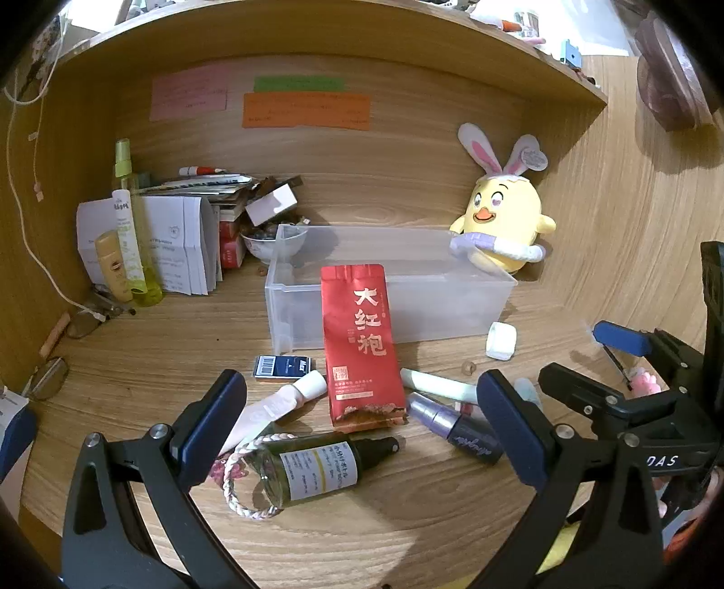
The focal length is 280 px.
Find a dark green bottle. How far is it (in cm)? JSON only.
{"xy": [297, 469], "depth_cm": 11.9}
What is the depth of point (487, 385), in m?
0.095
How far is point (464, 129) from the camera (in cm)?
42.1
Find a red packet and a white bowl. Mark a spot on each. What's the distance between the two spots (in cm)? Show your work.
Red packet: at (363, 371), depth ≈ 20.0 cm
White bowl: at (260, 248), depth ≈ 37.9 cm
Gap in the image plane ≈ 19.1 cm
Depth gap = 37.9 - 20.0 = 17.9 cm
Straight-line distance = sqrt(gap in the image plane^2 + depth gap^2) = sqrt(19.1^2 + 17.9^2) = 26.2 cm
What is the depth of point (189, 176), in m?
0.368
